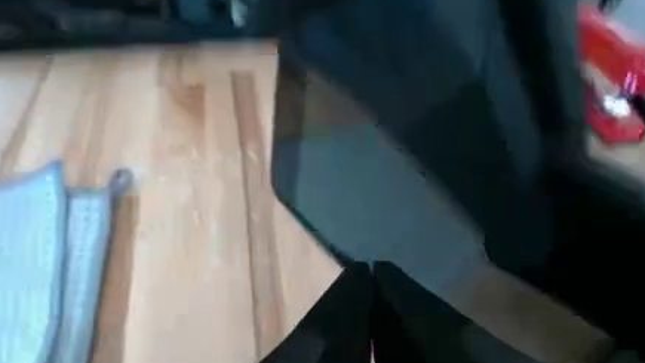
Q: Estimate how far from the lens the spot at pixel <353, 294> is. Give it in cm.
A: Looks like 8.4 cm.
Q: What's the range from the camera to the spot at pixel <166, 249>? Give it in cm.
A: 31.2 cm, roughly.
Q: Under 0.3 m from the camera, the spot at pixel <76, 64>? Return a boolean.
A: False
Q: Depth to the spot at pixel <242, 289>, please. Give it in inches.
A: Maybe 11.6 in.
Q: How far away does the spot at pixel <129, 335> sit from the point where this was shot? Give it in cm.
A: Close to 26.9 cm.
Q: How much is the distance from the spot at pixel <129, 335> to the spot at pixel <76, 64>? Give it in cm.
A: The distance is about 29.4 cm.
